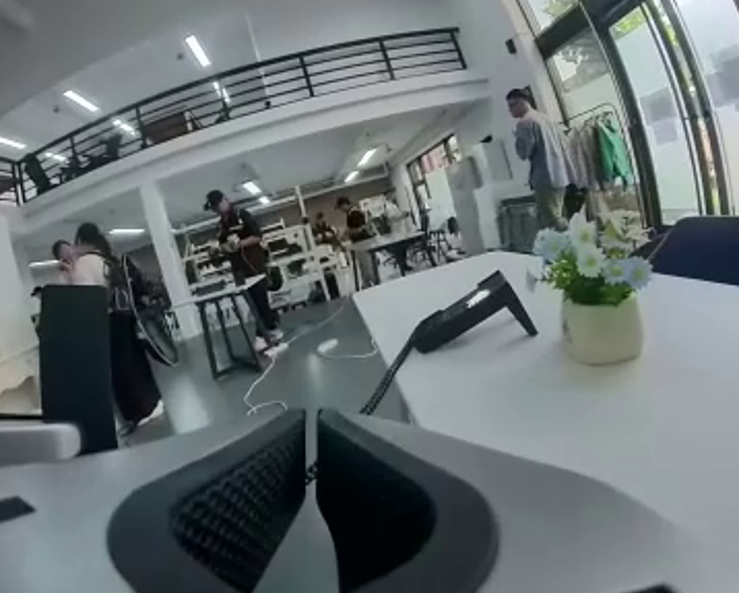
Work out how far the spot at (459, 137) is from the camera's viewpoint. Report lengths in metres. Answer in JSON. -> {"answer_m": 5.35}
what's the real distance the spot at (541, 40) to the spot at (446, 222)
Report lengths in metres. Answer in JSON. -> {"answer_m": 3.44}
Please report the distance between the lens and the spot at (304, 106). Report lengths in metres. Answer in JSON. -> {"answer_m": 3.67}
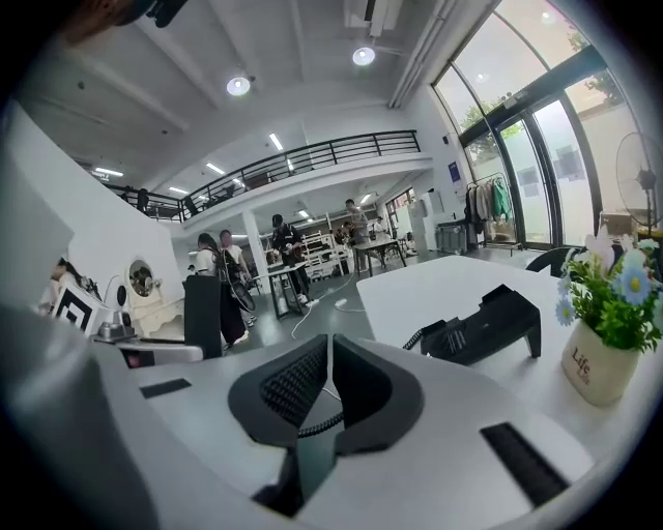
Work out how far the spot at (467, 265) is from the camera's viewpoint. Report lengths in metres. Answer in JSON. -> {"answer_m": 0.56}
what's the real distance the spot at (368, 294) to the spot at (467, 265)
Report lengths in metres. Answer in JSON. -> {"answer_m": 0.46}
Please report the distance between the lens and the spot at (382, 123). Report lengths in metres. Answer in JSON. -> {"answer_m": 3.74}
